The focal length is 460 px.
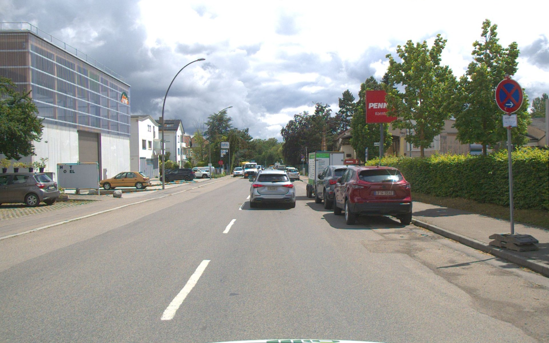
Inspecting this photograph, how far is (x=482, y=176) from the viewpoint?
15.2 meters

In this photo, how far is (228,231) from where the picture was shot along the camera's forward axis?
11.6 metres

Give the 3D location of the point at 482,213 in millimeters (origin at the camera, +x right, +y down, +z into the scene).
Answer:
(6055, 1257, 13762)

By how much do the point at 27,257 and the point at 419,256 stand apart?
7.27 meters

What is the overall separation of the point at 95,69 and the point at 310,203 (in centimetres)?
3821

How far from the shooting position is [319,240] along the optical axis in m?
10.3

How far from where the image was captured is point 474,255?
8.37 meters

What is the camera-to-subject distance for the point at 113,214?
57.0 ft

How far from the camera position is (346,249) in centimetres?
905

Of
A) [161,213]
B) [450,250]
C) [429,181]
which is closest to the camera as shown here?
[450,250]

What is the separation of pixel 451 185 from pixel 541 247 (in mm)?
10133

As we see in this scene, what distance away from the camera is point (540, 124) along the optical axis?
7503cm

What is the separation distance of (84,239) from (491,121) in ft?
43.2

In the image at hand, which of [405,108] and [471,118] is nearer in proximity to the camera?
[471,118]

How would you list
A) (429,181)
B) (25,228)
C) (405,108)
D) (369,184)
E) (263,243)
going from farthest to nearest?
(405,108)
(429,181)
(25,228)
(369,184)
(263,243)

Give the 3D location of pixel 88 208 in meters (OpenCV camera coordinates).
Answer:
(-8.12, 1.62, 19.71)

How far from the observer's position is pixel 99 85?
51.3 m

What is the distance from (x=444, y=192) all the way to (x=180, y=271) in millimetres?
14382

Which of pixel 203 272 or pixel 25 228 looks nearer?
pixel 203 272

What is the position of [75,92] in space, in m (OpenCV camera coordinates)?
(-19.76, -7.09, 44.91)

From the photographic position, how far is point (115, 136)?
56311 mm

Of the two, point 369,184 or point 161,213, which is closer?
point 369,184

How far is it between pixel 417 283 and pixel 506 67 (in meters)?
11.8
